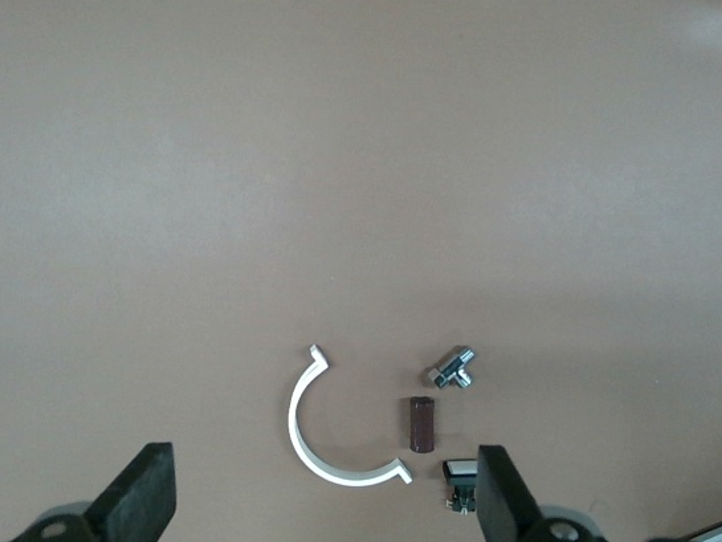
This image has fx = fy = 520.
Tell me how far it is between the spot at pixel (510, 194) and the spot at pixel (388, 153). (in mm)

I get 154 mm.

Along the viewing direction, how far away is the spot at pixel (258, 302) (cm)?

60.4 cm, roughly.

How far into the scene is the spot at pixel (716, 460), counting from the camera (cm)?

65.4 cm or so.

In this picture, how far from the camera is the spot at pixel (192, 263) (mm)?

Somewhere near 596 mm.

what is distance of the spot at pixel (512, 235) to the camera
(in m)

It's 0.618 m away.

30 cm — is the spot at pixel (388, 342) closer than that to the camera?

No.

